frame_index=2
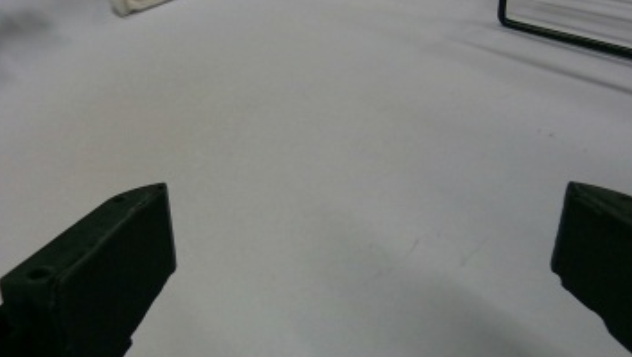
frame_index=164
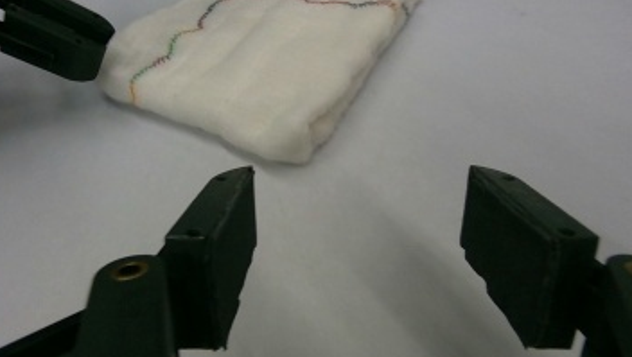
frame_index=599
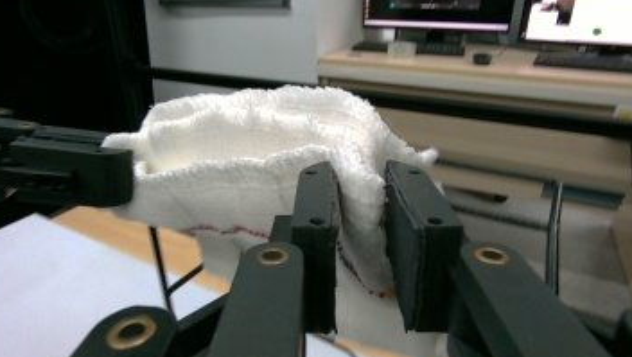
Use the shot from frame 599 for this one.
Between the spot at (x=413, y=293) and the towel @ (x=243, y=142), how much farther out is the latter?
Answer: Along the optical axis, the towel @ (x=243, y=142) is offset behind the spot at (x=413, y=293) by 6.8 centimeters.
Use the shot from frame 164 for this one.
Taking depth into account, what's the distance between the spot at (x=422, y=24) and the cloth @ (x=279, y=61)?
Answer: Measured point to point, the spot at (x=422, y=24) and the cloth @ (x=279, y=61) are 8.5 centimeters apart.
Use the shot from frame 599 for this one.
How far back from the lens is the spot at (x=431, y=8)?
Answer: Seen from the camera, the spot at (x=431, y=8) lies at a depth of 155.4 centimeters.
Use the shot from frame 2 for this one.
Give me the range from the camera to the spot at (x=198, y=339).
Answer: Seen from the camera, the spot at (x=198, y=339) lies at a depth of 14.8 centimeters.
